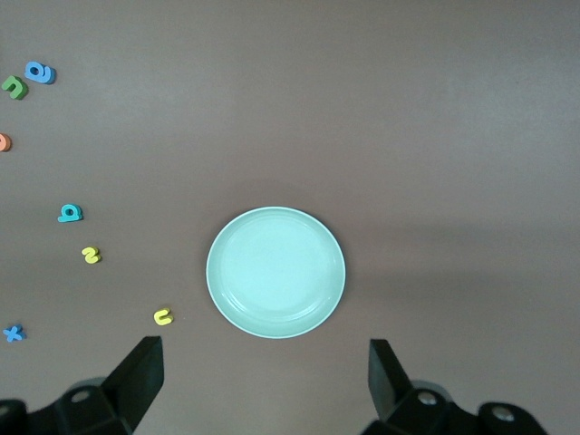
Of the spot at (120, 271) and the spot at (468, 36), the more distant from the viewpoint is the spot at (120, 271).
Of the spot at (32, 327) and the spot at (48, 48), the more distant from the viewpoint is the spot at (32, 327).
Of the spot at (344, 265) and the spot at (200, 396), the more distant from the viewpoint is the spot at (200, 396).
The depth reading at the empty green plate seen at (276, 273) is 52.0 cm.
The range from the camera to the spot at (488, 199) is 49.3 cm.
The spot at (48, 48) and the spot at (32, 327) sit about 41.9 cm from each other.
